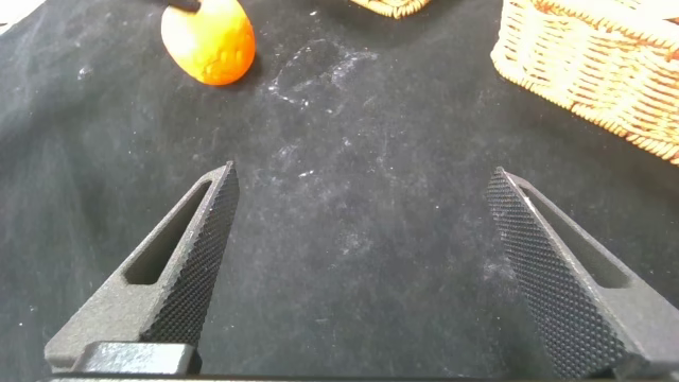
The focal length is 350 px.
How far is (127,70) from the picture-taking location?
1.275 feet

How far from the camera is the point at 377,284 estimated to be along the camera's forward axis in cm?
19.7

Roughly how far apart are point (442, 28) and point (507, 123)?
10.4cm

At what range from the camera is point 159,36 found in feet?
1.312

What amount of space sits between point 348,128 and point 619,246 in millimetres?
173

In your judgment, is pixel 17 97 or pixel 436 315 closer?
pixel 436 315

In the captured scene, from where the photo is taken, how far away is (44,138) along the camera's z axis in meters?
0.378

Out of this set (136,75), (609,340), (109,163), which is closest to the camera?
(609,340)

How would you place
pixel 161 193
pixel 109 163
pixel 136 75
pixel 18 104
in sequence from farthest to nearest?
pixel 18 104 → pixel 136 75 → pixel 109 163 → pixel 161 193

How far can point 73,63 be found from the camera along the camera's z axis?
1.435 ft

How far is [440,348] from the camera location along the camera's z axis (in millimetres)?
173

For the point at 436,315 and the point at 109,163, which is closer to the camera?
the point at 436,315

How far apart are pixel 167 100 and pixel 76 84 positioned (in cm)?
16.5

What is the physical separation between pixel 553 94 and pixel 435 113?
0.071m

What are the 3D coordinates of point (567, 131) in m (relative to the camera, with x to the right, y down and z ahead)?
(0.137, -0.037, 0.203)

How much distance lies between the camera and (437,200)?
0.209 metres

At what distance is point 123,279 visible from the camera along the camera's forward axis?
0.087m

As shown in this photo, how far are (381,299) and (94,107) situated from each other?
37.5 cm

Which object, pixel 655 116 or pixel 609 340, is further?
pixel 655 116

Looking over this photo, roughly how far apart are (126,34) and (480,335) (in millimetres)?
501

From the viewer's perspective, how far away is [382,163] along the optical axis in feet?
0.760

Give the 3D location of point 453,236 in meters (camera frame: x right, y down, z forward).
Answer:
(0.066, 0.024, 0.196)

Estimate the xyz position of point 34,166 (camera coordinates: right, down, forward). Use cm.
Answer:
(-32.0, -2.9, 36.0)
